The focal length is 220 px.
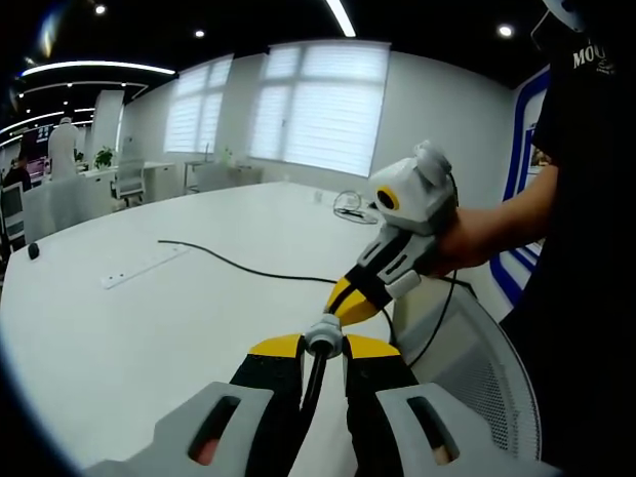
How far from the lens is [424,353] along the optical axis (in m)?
0.303

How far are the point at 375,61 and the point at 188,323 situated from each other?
9.435ft

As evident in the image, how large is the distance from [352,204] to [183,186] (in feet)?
10.433

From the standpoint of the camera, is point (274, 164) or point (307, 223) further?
point (274, 164)

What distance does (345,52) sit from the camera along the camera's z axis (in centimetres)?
195.1

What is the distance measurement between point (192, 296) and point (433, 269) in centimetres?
43.8

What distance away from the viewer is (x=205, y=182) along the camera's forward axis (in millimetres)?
1501

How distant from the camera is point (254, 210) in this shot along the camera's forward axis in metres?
1.038

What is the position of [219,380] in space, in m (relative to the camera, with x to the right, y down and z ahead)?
(-0.144, 0.203, 0.240)

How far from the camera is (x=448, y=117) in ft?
5.701

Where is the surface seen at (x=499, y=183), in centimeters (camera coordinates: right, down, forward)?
(193.0, -59.6, 166.3)

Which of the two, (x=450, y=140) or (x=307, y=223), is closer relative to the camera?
(x=307, y=223)

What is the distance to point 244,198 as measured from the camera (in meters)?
1.256

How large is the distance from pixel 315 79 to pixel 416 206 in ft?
9.253

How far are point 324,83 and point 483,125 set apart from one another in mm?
1923

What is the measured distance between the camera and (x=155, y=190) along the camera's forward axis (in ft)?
8.983

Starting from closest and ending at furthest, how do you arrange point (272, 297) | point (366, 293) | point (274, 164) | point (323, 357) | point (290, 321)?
point (323, 357) < point (366, 293) < point (290, 321) < point (272, 297) < point (274, 164)

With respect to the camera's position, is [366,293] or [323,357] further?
[366,293]

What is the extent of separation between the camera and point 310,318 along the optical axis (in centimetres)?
41.3

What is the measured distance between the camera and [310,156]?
2513mm

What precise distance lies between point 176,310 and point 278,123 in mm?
2759

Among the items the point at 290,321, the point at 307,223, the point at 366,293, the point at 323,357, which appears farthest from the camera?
the point at 307,223

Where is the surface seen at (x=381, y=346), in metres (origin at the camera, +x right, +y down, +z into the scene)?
(0.030, 0.051, 0.091)
